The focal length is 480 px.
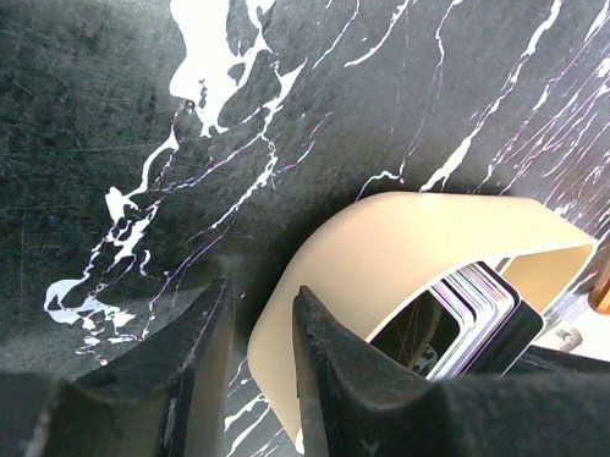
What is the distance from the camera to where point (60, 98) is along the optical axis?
0.09 metres

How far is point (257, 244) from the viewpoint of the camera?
154mm

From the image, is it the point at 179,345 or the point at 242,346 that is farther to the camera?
the point at 242,346

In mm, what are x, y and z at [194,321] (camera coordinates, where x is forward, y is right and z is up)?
(102, -24, -20)

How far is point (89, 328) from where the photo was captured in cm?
13.1

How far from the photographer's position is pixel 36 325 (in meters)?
0.12

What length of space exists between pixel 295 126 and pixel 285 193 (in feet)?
0.08

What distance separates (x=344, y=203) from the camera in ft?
0.55

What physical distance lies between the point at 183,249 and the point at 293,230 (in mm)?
41

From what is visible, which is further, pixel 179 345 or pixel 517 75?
pixel 517 75

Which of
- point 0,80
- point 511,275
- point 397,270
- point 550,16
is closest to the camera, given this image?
point 0,80

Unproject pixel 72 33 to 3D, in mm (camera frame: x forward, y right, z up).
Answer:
(81, -41, 35)

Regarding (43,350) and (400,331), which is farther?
(400,331)

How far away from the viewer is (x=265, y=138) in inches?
4.97

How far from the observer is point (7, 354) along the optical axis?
4.68 inches

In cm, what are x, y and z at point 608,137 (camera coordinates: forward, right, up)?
(29.8, 18.0, 5.4)

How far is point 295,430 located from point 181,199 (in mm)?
96

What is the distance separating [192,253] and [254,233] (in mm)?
21

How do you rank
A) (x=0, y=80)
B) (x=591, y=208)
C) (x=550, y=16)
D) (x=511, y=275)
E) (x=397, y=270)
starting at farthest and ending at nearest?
1. (x=591, y=208)
2. (x=511, y=275)
3. (x=550, y=16)
4. (x=397, y=270)
5. (x=0, y=80)

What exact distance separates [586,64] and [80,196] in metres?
0.21

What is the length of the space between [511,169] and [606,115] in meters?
0.08

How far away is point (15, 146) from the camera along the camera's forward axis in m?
0.09

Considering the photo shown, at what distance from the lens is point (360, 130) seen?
14.8 cm
